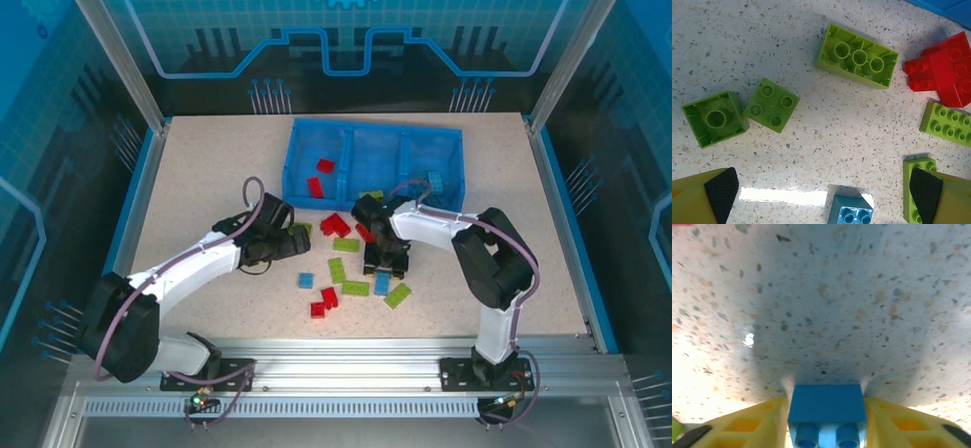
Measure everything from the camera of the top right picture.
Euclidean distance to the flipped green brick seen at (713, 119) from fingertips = 90 mm
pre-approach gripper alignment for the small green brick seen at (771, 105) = Left by 39 mm and up by 16 mm
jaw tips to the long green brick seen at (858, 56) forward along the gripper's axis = 88 mm
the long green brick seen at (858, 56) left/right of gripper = Right
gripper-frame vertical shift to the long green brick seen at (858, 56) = Up by 45 mm
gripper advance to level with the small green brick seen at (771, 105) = 54 mm
